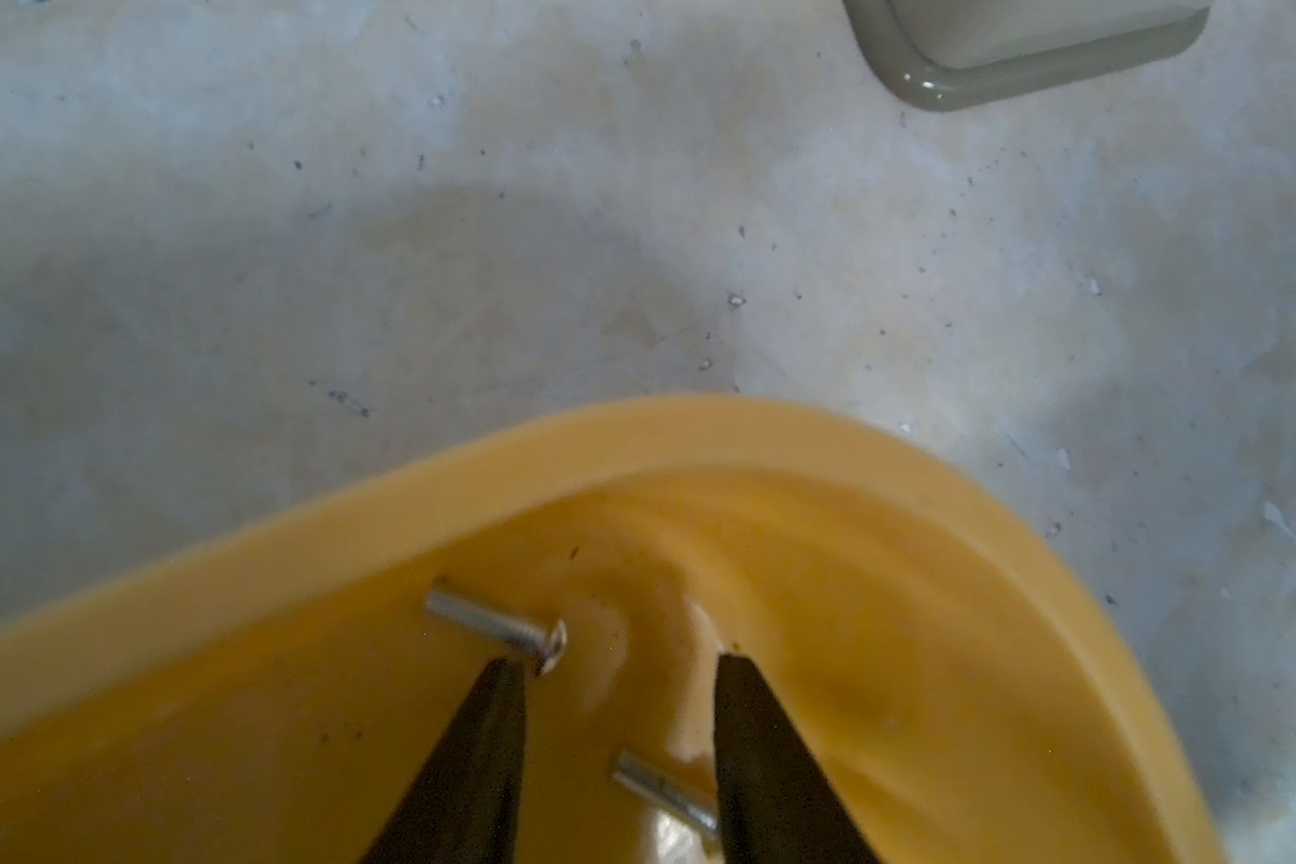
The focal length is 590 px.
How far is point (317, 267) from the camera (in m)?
0.10
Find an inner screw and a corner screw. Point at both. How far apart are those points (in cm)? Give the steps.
Inner screw: at (664, 795), depth ~ 9.9 cm
Corner screw: at (492, 632), depth ~ 9.7 cm
Gap across the image ~ 3.9 cm
Depth gap = 9.9 - 9.7 = 0.2 cm
Distance = sqrt(gap across the image**2 + depth gap**2) = sqrt(3.9**2 + 0.2**2) = 3.9 cm
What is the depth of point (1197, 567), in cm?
14.0
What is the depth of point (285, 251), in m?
0.10
